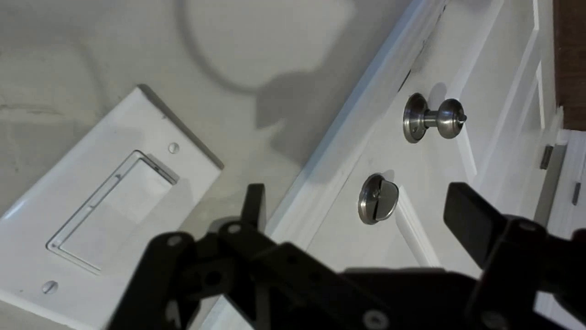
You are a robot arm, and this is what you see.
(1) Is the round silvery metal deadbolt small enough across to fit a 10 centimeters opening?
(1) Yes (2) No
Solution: 1
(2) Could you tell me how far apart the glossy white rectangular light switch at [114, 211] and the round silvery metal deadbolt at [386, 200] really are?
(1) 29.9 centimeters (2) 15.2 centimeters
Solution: 1
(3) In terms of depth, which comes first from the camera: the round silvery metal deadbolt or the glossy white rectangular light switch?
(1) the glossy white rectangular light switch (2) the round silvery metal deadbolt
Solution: 1
